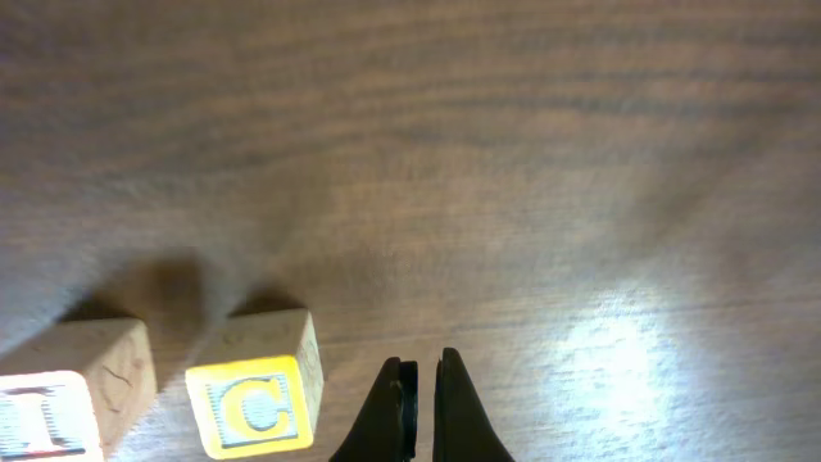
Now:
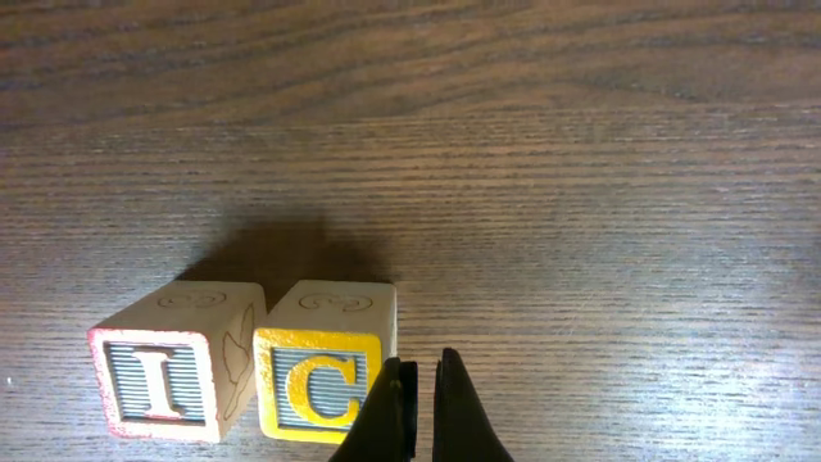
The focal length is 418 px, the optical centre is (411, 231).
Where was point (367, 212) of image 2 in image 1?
[232, 248]
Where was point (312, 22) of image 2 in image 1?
[165, 91]
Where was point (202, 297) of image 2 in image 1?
[79, 336]
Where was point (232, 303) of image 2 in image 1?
[110, 339]
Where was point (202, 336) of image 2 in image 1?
[76, 373]
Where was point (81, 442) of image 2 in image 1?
out of view
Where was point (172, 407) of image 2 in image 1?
[52, 441]
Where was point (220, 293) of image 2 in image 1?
[98, 331]
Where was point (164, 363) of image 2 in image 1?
[40, 402]
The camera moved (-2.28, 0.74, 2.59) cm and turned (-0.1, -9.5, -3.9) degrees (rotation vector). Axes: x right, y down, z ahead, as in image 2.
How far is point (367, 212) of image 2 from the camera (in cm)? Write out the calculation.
Same point in image 1: (232, 248)
Lens distortion: small
Corrected for the turn = (232, 248) rotated by (0.1, 9.5, 3.9) degrees = (309, 237)
Disparity in x = 309 − 367 = -58 px
Pixels from centre = 309 − 411 = -102 px
Depth = (focal length × move right − pixels from centre × move ahead) / disparity = (418 × (-2.28) − (-102) × 2.59) / (-58) = (-953.04 − (-264.18)) / (-58) = -688.86 / (-58) = 11.9 cm
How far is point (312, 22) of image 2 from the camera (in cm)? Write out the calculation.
Same point in image 1: (165, 91)
Lens distortion: small
Corrected for the turn = (165, 91) rotated by (0.1, 9.5, 3.9) degrees = (260, 88)
Disparity in y = 88 − 22 = 66 px
Pixels from centre = 88 − 231 = -143 px
Depth = (focal length × move down − pixels from centre × move ahead) / disparity = (418 × 0.74 − (-143) × 2.59) / 66 = (309.32 − (-370.37)) / 66 = 679.69 / 66 = 10.3 cm
